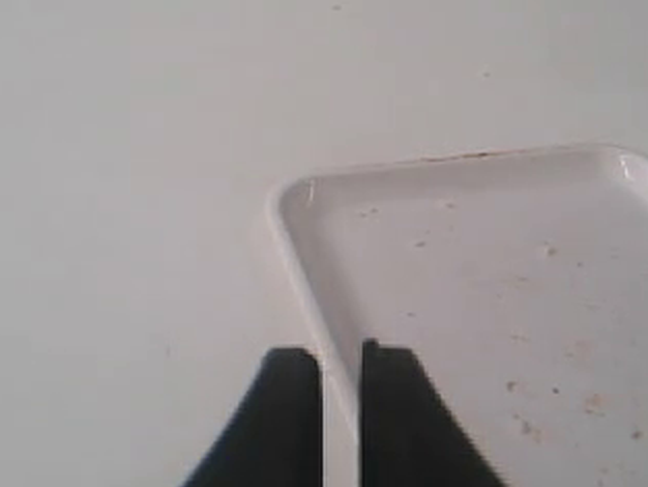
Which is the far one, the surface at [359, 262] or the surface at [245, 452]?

the surface at [359, 262]

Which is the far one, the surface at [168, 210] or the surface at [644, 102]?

the surface at [644, 102]

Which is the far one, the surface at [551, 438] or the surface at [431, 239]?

the surface at [431, 239]

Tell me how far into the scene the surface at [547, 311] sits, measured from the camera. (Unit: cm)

38.8 centimeters

